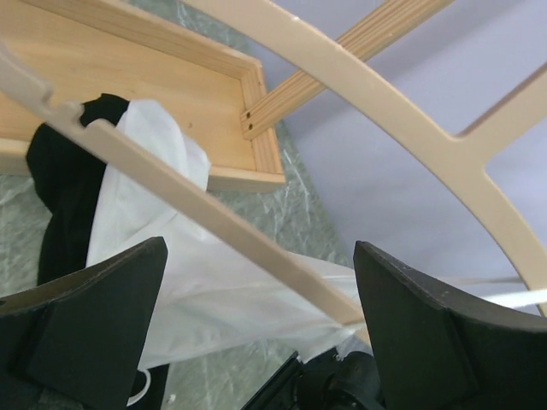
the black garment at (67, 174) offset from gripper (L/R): left 0.200 meters
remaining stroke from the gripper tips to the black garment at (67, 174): 0.150 meters
